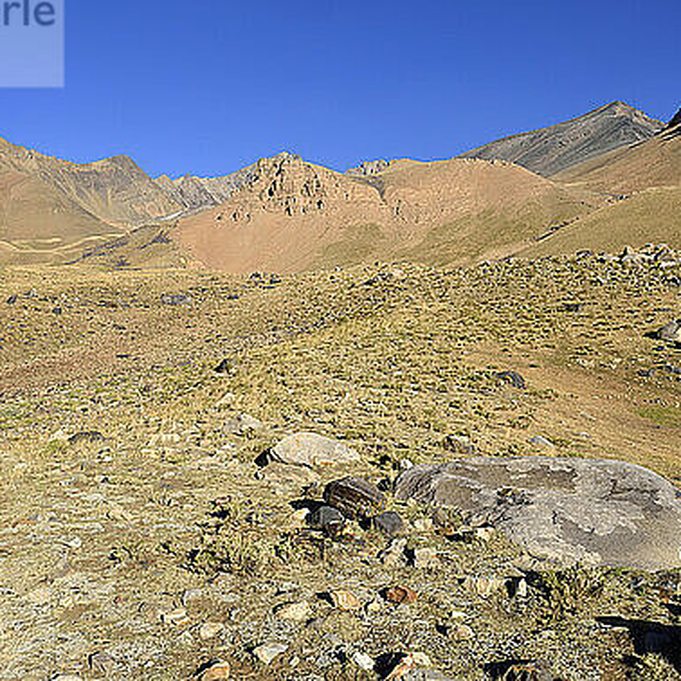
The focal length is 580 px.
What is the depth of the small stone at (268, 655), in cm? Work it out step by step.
Opposite edges: (255, 659), (286, 645)
Physical size ≈ 35.5 cm
Size in pixels = √((286 − 255)² + (659 − 645)²) = 34 px
Depth = focal length × physical size / size in pixels = 580 × 35.5 / 34 = 605.6 cm
